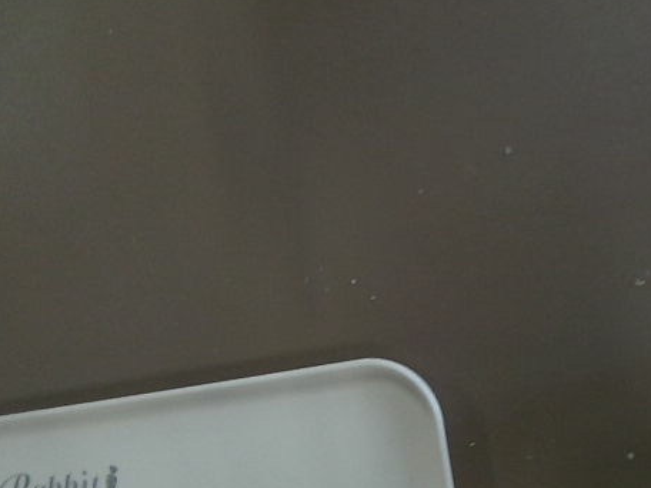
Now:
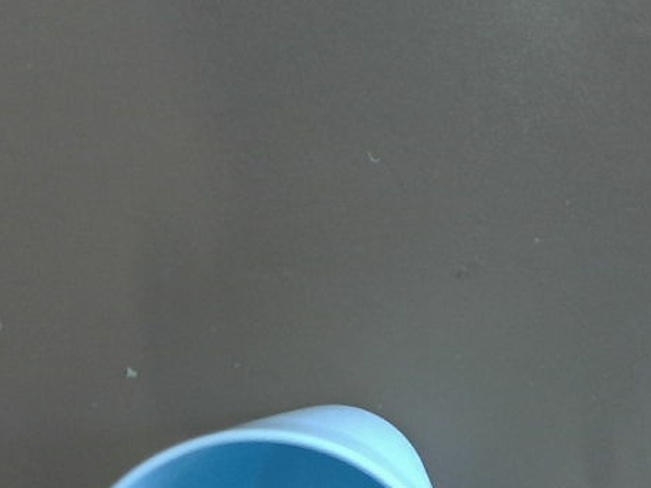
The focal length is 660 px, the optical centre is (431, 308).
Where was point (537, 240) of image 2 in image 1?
out of view
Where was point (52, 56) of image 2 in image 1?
[647, 81]
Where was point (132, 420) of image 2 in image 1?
out of view
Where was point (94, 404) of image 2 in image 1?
out of view
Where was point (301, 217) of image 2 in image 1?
out of view
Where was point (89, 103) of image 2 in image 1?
out of view
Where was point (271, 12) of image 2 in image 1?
out of view
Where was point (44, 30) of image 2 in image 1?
[638, 65]
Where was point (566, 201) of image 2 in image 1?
out of view
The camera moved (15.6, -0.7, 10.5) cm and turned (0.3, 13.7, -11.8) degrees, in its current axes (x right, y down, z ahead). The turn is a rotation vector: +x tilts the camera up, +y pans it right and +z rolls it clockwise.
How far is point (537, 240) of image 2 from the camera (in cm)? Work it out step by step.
In image 1: out of view, so can't triangulate
Depth ~ 19.8 cm
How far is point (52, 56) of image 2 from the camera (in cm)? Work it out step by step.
In image 1: (647, 81)
Lens distortion: small
With the camera's turn undone = (647, 81) rotated by (-0.3, -13.7, 11.8) degrees = (521, 128)
Disparity in x = 521 - 52 = 469 px
Pixels from centre = 521 - 431 = 90 px
Depth = (focal length * move right - pixels from centre * move ahead) / disparity = (660 * 15.6 - 90 * 10.5) / 469 = (10296 - 945) / 469 = 9351 / 469 = 19.9 cm
